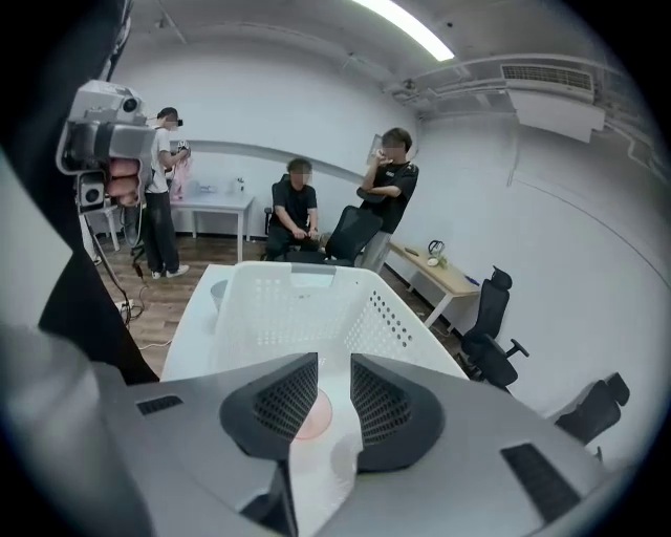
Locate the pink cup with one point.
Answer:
(311, 416)

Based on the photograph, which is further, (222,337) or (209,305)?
(209,305)

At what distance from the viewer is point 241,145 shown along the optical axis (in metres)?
1.67

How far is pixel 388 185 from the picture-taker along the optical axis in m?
1.20

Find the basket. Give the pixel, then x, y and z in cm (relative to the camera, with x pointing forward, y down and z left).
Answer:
[305, 298], at (28.6, 4.0, 4.6)

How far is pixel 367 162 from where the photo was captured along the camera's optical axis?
7.558 ft

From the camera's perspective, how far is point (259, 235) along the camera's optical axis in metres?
2.49

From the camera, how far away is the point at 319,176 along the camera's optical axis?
2.28 m

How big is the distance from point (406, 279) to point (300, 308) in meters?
2.78

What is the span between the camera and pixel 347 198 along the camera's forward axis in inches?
103.87

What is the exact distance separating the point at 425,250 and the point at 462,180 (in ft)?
3.84

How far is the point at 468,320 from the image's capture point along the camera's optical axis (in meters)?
1.65

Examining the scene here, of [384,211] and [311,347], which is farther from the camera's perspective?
[384,211]

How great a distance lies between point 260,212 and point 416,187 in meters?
2.69

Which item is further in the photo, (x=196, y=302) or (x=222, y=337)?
(x=196, y=302)

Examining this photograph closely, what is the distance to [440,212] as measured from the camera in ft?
6.67

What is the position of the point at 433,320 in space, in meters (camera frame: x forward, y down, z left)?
(1.258, 0.393, -0.921)

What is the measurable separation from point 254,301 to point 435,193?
2896 mm

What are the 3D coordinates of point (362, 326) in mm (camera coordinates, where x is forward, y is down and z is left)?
(326, 107, -67)
